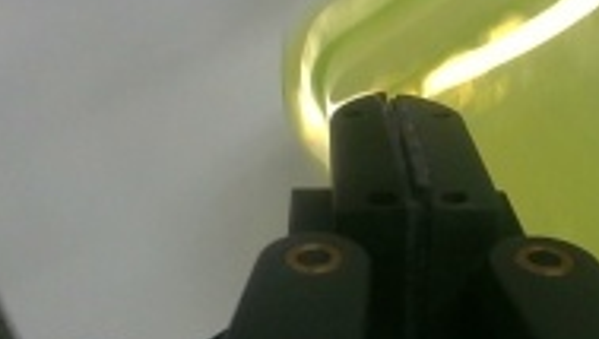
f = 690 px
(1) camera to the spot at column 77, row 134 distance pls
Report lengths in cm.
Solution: 17.7
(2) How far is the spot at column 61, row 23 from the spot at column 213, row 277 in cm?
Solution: 7.8
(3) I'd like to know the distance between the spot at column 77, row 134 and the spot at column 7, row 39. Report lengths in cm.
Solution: 3.2
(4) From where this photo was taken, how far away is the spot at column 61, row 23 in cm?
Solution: 18.5
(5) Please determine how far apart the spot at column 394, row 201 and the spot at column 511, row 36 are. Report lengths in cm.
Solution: 12.8
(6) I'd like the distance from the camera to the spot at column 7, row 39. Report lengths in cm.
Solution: 18.3
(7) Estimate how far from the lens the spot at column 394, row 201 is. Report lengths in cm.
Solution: 8.7
